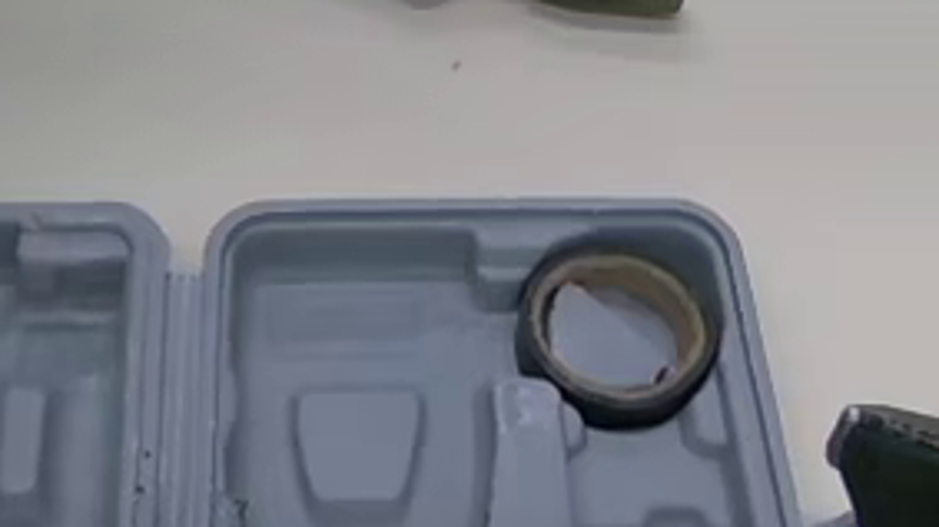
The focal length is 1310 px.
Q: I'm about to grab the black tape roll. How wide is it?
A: 0.044m
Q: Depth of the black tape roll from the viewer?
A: 0.275m
